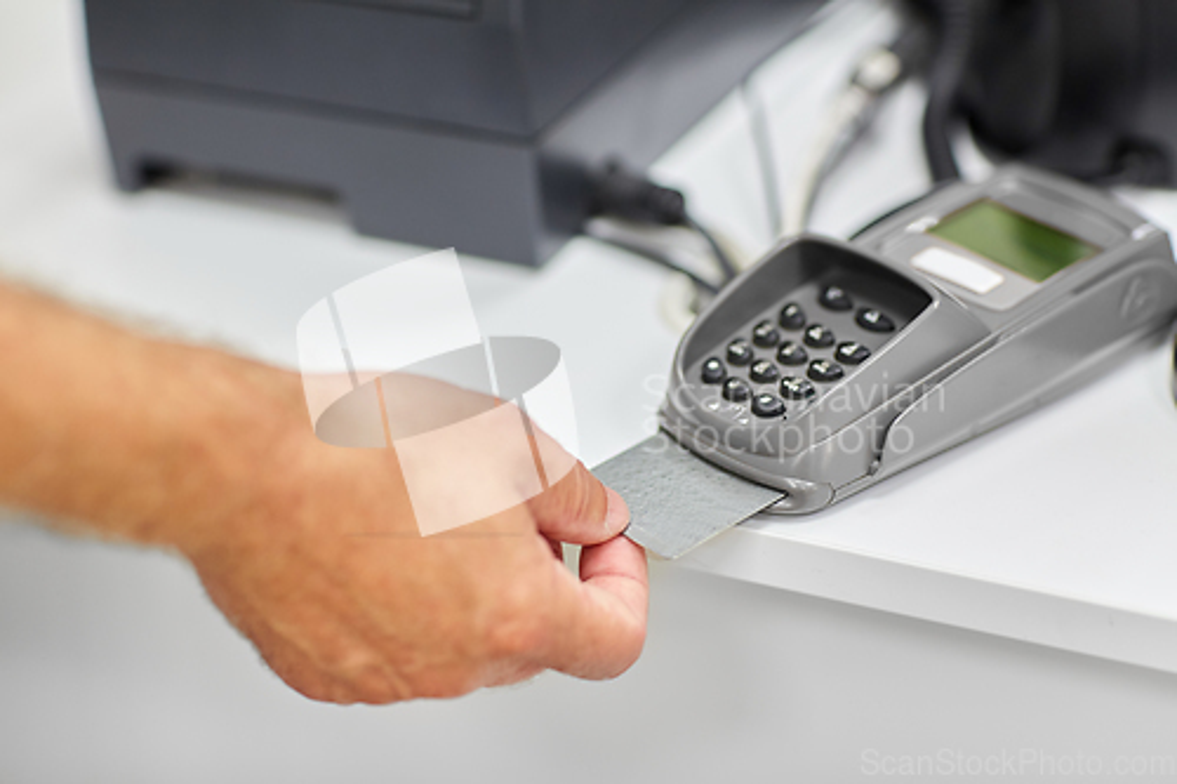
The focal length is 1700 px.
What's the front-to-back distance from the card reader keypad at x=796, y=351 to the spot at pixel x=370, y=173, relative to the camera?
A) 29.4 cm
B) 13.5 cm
B) 13.5 cm
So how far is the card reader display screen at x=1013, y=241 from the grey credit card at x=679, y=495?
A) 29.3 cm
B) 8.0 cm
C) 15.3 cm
C) 15.3 cm
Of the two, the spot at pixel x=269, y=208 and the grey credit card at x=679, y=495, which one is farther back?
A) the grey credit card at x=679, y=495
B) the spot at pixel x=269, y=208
B) the spot at pixel x=269, y=208
